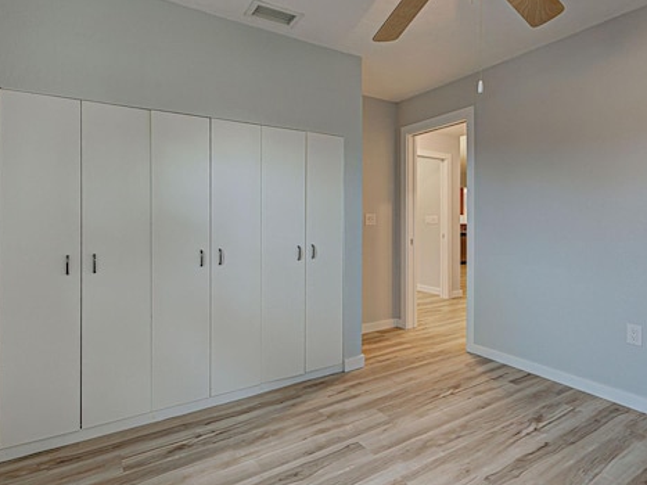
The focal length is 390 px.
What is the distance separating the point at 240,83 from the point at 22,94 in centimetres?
115

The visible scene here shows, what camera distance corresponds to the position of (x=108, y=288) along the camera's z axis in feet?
7.84

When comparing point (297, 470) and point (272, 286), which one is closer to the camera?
point (297, 470)

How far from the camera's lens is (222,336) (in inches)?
107

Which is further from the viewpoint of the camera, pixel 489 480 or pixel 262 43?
pixel 262 43

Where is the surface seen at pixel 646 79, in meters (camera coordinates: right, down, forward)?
(2.01, -1.01, 2.16)

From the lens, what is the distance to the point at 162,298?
99.5 inches

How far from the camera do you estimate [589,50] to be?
2.46 metres

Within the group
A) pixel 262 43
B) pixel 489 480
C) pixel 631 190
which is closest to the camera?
pixel 489 480

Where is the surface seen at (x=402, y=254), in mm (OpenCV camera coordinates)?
(904, 128, 4287)

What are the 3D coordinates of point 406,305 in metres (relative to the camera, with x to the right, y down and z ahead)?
(0.95, 0.70, 4.30)

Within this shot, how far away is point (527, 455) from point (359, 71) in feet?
9.52

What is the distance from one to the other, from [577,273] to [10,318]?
135 inches

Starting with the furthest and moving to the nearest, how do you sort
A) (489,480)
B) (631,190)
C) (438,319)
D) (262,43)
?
(438,319) > (262,43) > (631,190) > (489,480)

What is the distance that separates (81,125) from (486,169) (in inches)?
115

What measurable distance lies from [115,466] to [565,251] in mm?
3044

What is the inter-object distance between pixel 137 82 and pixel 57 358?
1.60 meters

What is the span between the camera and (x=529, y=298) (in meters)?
2.96

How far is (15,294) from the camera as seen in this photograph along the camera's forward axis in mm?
2210

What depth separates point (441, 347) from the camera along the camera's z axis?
144 inches

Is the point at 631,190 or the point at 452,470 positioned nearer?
the point at 452,470

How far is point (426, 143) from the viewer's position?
5392mm

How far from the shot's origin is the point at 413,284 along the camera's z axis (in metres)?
4.36
